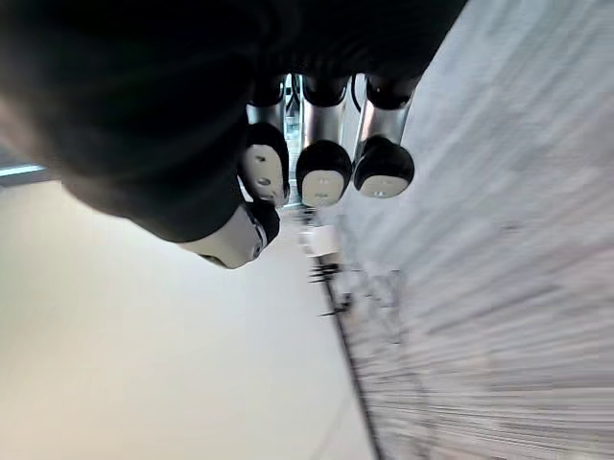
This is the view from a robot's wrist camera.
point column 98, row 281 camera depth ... 1.54 m
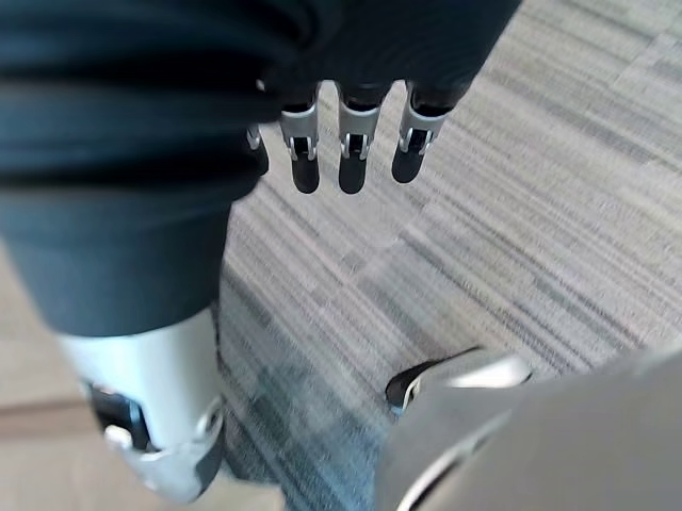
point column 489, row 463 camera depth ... 0.14 m
